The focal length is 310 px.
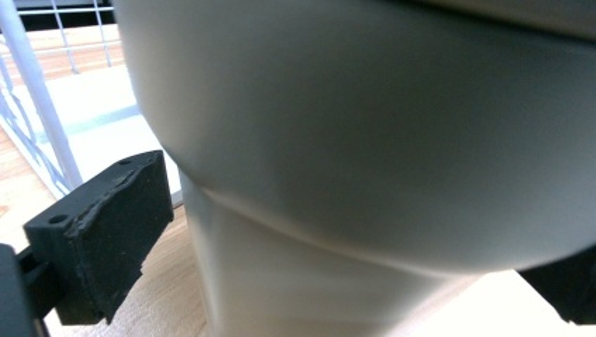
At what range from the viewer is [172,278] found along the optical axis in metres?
0.14

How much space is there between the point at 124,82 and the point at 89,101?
35mm

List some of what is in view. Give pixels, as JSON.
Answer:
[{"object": "tub", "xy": [366, 141]}]

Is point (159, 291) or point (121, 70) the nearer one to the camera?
point (159, 291)

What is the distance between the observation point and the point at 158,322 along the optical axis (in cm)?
12.2

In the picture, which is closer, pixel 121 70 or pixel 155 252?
pixel 155 252

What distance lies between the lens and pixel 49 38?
0.991 feet

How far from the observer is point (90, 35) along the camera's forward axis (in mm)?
324

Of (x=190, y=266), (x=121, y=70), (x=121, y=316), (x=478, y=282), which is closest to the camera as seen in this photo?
(x=121, y=316)

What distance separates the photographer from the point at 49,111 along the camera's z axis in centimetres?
10.4

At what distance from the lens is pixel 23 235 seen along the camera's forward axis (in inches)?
5.23

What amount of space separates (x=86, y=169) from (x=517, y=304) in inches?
9.34

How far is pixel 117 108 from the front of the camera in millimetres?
204

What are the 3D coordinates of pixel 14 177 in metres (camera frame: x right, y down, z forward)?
(-0.154, 0.005, 0.165)

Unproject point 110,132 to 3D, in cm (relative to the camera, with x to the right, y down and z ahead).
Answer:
(-11.4, -2.2, 18.5)

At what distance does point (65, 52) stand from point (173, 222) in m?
0.24

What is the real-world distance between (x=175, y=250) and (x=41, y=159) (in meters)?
0.09

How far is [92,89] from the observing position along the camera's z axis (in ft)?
0.71
